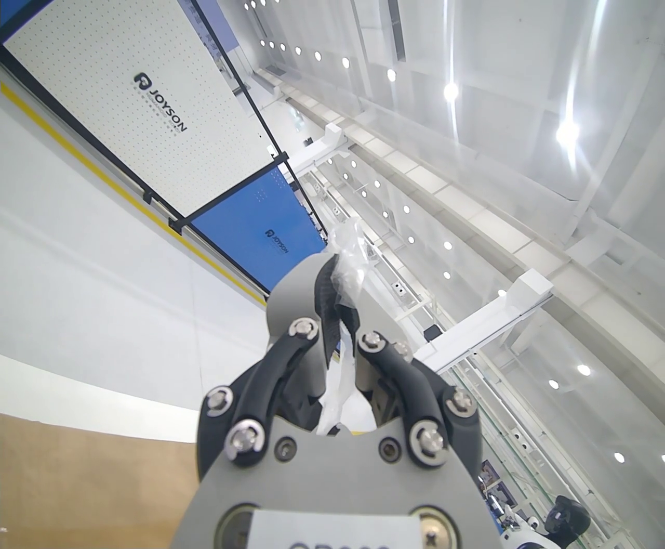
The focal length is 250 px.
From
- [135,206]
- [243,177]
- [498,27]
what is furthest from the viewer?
[498,27]

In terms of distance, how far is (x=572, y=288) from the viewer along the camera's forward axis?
4.233m

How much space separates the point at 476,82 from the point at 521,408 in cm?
777.8

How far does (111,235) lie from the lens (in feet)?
4.528

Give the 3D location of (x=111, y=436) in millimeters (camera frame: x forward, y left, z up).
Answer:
(217, 215, -153)

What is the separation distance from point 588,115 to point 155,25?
5.343 metres

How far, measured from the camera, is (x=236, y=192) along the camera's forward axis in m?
2.144

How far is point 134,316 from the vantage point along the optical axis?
4.010ft

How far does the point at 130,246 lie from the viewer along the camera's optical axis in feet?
4.838

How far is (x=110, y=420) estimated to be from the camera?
360mm

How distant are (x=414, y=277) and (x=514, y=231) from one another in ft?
9.730

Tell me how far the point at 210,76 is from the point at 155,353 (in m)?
1.769

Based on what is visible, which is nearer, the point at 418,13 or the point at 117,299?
the point at 117,299

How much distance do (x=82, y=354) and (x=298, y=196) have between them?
197.2 cm

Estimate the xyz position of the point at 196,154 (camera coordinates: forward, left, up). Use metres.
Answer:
(1.843, 1.095, 0.916)

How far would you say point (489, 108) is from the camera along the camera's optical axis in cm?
459.1

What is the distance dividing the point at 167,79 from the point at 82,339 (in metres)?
1.623

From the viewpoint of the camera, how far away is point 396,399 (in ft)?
0.247

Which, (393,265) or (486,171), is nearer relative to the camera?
(486,171)

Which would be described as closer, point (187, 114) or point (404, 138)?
point (187, 114)

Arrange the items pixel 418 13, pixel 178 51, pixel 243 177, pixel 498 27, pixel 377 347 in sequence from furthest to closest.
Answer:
pixel 418 13
pixel 498 27
pixel 243 177
pixel 178 51
pixel 377 347

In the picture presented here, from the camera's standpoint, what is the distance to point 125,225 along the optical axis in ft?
5.035

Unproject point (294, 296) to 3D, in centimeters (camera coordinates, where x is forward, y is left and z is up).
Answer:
(10.2, 1.9, -0.9)
